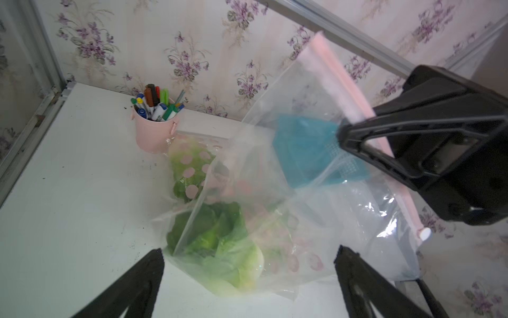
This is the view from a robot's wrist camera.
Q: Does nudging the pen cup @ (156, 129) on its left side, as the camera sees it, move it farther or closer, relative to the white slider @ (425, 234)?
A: closer
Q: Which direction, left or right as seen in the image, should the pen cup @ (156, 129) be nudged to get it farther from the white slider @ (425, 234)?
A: left
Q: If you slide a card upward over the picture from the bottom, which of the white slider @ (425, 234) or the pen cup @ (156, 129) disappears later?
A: the pen cup
